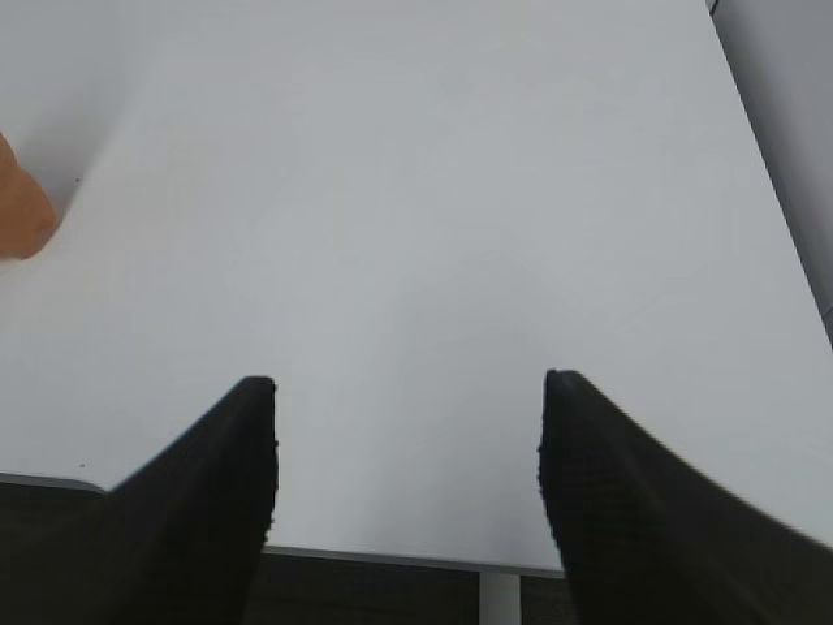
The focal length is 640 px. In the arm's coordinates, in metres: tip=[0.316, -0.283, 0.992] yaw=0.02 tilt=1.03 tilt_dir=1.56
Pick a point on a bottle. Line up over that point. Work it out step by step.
Bottle: at (27, 215)
Going straight down, the gripper lands at: (383, 612)
Gap right in the picture ~ -0.230 m
Gap up in the picture ~ 0.230 m
Picture right, in the arm's axes = (cos(yaw), sin(yaw)) = (cos(0.02), sin(0.02)) = (1.000, 0.020)
Picture up, in the arm's axes = (-sin(yaw), cos(yaw)) = (-0.020, 1.000)
Move = gap right * picture right + gap up * picture up = -0.230 * (1.000, 0.020) + 0.230 * (-0.020, 1.000) = (-0.235, 0.225) m
Goal = tip + move = (0.316, -0.283) + (-0.235, 0.225) = (0.081, -0.058) m
Length of the move = sqrt((-0.235)**2 + 0.225**2) = 0.325 m
Lined up before moving (within 0.02 m)? 0.325 >= 0.02, so no
